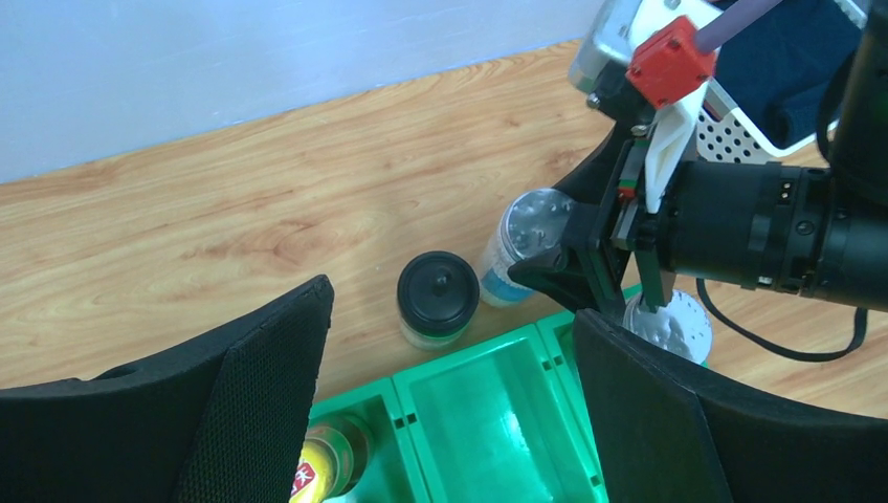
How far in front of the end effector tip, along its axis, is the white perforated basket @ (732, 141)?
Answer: about 31.1 centimetres
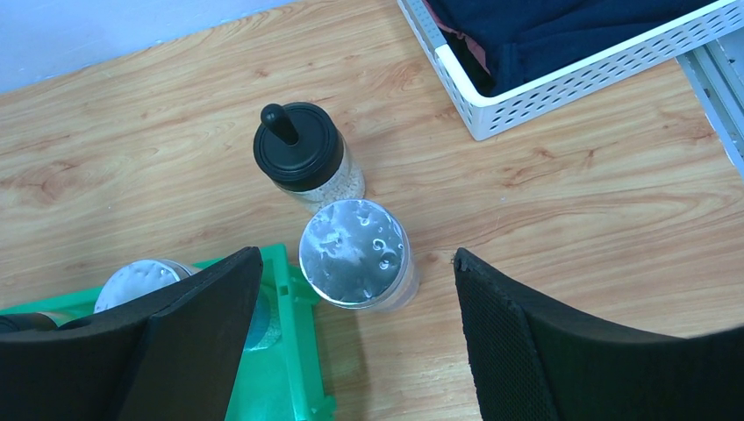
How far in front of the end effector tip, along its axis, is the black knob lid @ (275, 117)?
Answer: about 11.0 centimetres
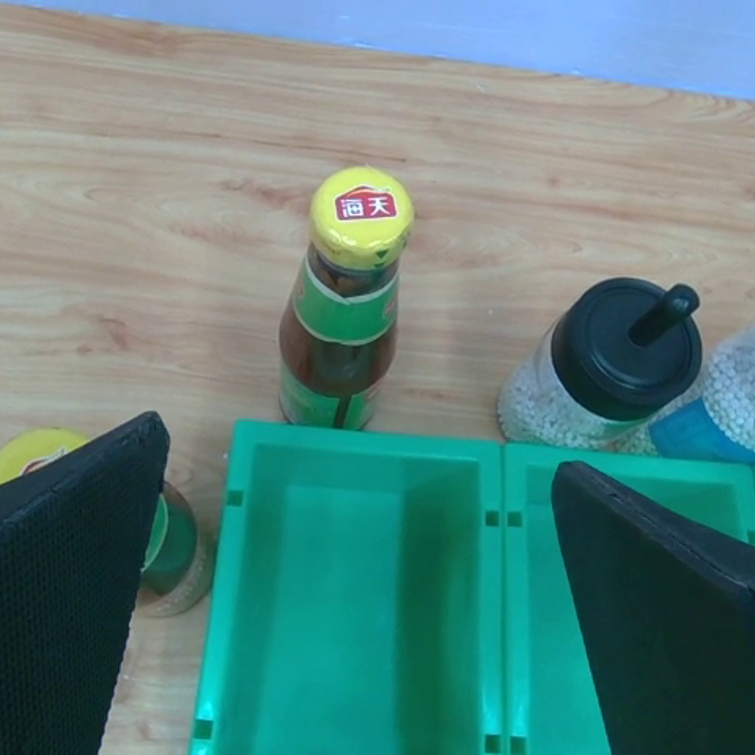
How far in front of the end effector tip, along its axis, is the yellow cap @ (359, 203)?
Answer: about 9.9 centimetres
